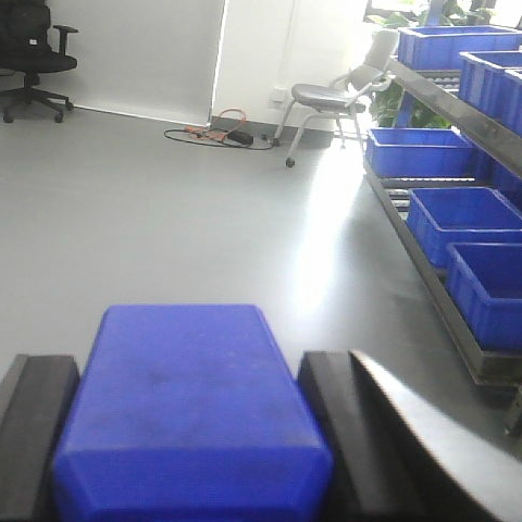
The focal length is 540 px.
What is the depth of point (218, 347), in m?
0.10
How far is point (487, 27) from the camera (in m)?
2.60
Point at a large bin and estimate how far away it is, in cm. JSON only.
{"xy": [492, 277], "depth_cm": 179.5}
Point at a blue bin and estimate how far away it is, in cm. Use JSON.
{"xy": [190, 426], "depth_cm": 8.3}
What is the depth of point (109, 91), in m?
4.03
